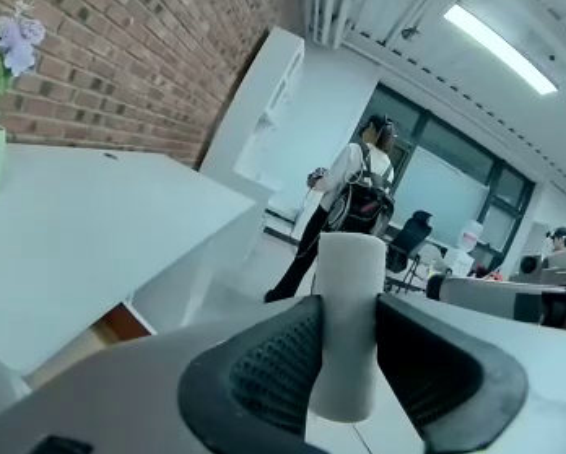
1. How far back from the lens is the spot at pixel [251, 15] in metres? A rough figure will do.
~1.3 m
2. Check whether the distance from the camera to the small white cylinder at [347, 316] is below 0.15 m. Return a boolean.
True
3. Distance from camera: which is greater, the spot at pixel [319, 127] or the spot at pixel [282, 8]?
The spot at pixel [319, 127]
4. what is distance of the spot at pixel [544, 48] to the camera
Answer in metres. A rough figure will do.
~0.9 m
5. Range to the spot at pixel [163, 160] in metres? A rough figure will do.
~1.3 m
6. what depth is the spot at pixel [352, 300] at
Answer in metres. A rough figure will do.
~0.1 m
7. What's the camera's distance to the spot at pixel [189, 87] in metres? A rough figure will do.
~1.3 m
